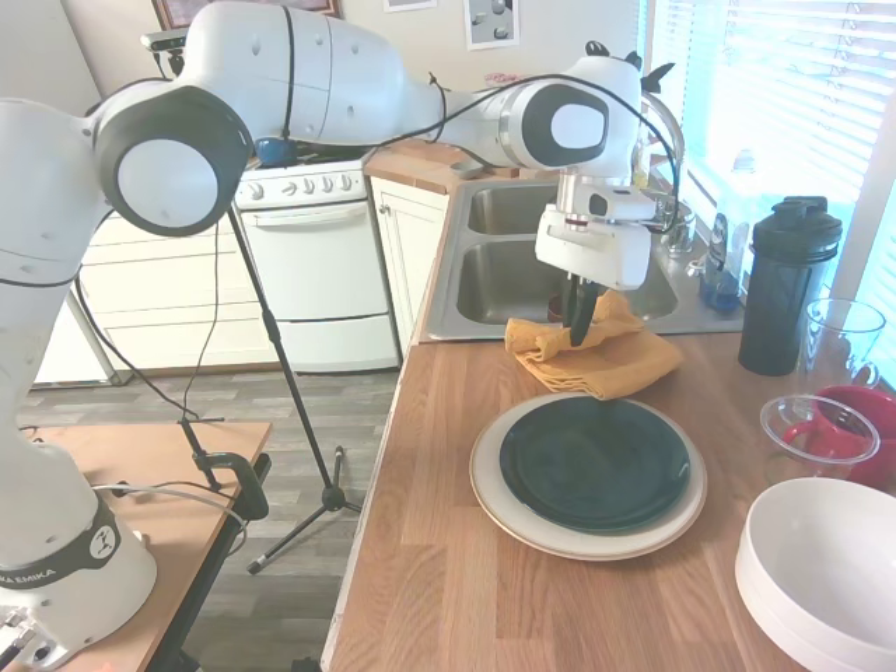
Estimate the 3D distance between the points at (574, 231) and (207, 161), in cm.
45.3
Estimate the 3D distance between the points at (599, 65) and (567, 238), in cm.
20.8
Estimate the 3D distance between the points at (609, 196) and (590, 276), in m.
0.101
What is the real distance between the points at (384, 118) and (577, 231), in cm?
30.5
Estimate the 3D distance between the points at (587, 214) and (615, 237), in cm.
5.1
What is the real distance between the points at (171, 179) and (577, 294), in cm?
49.3
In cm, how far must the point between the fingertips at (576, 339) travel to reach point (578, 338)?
0.9
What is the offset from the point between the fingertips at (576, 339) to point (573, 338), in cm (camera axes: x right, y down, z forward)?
-0.7, -0.2, -1.3
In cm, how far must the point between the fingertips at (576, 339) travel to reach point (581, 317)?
4.0
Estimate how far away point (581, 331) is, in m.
0.732
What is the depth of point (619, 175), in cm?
63.7
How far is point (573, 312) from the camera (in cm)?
72.7
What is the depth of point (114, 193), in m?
0.403
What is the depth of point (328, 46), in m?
0.458
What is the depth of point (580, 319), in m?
0.721
